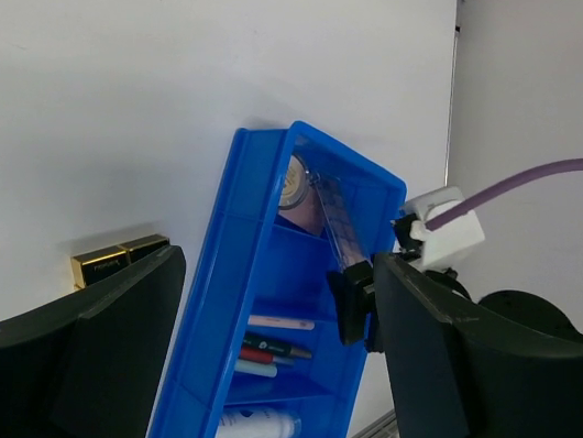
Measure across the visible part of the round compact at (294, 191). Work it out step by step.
Actual size ≈ 4.8 cm
Edge pixels: (290, 208), (302, 162)
Size in the image = √((302 − 290)² + (208 − 162)²) = 48 px
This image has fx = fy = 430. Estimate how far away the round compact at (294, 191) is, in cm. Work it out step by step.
Depth = focal length × actual size / size in the image = 430 × 4.8 / 48 = 43.0 cm
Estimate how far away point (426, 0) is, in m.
0.641
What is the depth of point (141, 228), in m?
0.368
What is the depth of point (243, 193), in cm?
39.2
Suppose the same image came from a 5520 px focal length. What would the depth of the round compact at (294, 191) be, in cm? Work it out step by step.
Depth = focal length × actual size / size in the image = 5520 × 4.8 / 48 = 552.0 cm
